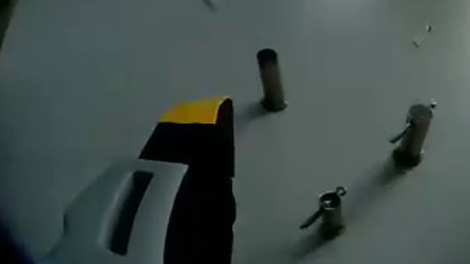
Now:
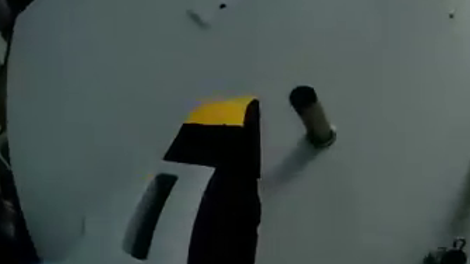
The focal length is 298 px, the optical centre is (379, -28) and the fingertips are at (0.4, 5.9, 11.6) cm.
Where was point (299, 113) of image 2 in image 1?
[260, 67]
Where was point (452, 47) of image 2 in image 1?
[409, 68]
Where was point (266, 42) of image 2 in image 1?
[257, 30]
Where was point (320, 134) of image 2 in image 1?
[274, 102]
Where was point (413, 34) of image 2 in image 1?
[379, 51]
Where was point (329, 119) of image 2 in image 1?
[286, 95]
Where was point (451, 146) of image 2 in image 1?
[378, 139]
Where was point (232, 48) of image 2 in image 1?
[229, 28]
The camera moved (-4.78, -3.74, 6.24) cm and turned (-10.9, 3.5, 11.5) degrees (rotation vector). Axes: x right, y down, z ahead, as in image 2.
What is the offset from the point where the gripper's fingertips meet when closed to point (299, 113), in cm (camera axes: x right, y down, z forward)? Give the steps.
Match in image 1: (260, 67)
Lens distortion: large, but it has little effect on this depth
With the camera's turn undone = (260, 67) rotated by (10.9, -3.5, -11.5) degrees = (260, 32)
Disparity in y = 32 - 113 = -81 px
Pixels from centre = 32 - (-28) = 60 px
Depth = (focal length * move down - pixels from centre * move ahead) / disparity = (298 * (-3.74) - 60 * 6.24) / (-81) = (-1114.52 - 374.4) / (-81) = -1488.92 / (-81) = 18.4 cm
Right of the camera ~ -5.6 cm
Down from the camera ~ 9.8 cm
From the fingertips = (right, down, depth) - fingertips = (-5.6, 9.8, 18.4) - (0.4, 5.9, 11.6) = (-6.0, 3.9, 6.8) cm
Would the fingertips close on that exact spot? no
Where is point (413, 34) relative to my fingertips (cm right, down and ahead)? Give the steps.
Match in image 1: (379, 51)
Lens distortion: small
With the camera's turn undone = (379, 51) rotated by (10.9, -3.5, -11.5) degrees = (371, -7)
Disparity in x = 371 - 413 = -42 px
Pixels from centre = 371 - 379 = -8 px
Depth = (focal length * move right - pixels from centre * move ahead) / disparity = (298 * (-4.78) - (-8) * 6.24) / (-42) = (-1424.44 - (-49.92)) / (-42) = -1374.52 / (-42) = 32.7 cm
Right of the camera = (x - centre x) * depth / focal length = (413 - 379) * 32.7 / 298 = 3.7 cm
Down from the camera = (y - centre y) * depth / focal length = (34 - (-28)) * 32.7 / 298 = 6.8 cm
From the fingertips = (right, down, depth) - fingertips = (3.7, 6.8, 32.7) - (0.4, 5.9, 11.6) = (3.3, 0.9, 21.1) cm
Would the fingertips close on that exact spot? no
